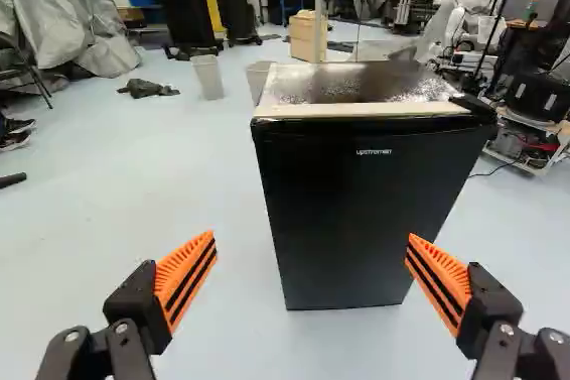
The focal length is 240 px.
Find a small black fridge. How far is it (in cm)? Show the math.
Pixel: (358, 206)
Opposite edges: (263, 188), (465, 180)
Size in pixels = √((465 - 263)² + (188 - 180)²) = 202 px
Real size ≈ 45.6 cm
Distance from the camera = focal length · real size / size in pixels = 240 · 45.6 / 202 = 54.2 cm
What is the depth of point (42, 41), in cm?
248.5
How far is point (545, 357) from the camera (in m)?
0.09
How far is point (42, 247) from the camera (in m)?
1.14
